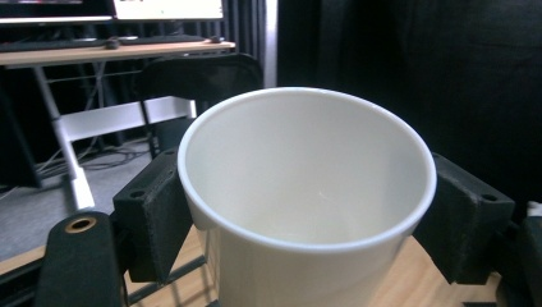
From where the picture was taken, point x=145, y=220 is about 7 centimetres away.
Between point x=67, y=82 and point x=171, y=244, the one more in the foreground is point x=171, y=244.
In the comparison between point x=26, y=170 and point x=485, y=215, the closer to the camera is point x=485, y=215.
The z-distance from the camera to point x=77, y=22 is 138 centimetres.
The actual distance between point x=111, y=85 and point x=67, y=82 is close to 22 centimetres.
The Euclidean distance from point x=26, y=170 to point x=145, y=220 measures 169 centimetres.
